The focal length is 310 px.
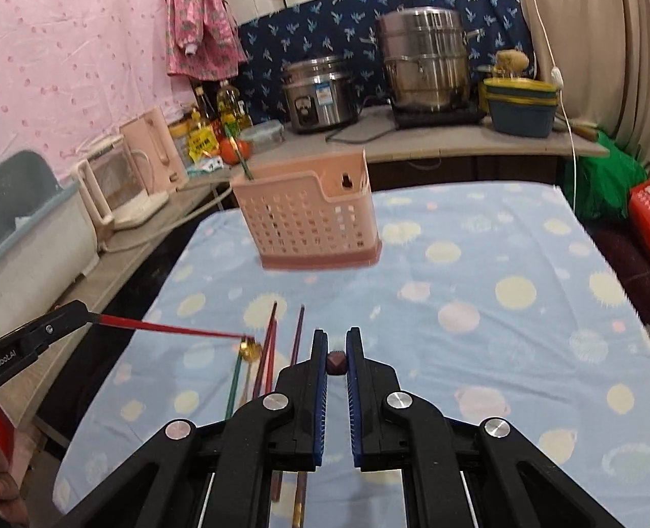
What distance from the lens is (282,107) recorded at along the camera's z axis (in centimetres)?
130.0

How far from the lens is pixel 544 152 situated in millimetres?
611

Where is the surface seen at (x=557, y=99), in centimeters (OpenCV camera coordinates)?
(59.9, -42.9, 57.0)

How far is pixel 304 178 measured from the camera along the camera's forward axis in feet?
1.246

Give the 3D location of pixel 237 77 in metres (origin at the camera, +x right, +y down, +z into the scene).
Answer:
(-0.403, -0.842, 1.214)

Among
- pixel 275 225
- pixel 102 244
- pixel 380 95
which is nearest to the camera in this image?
pixel 275 225

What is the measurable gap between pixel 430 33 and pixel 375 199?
1.802 ft

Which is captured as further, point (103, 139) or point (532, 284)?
point (103, 139)

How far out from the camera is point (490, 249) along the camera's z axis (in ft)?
1.306

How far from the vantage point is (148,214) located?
667 mm

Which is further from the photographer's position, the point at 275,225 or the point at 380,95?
the point at 380,95

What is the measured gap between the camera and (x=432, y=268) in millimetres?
399

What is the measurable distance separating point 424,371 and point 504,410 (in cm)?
8.9

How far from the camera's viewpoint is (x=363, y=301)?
384 mm

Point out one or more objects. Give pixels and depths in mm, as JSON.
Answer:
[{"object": "loose chopsticks", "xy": [298, 333], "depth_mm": 368}, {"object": "table", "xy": [514, 246], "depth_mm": 389}, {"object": "counter", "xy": [438, 140], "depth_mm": 748}, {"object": "basket", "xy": [308, 221], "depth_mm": 421}]

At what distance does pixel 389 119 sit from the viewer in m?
1.008

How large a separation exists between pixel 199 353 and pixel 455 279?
34.1 cm

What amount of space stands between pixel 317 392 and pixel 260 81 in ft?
4.734
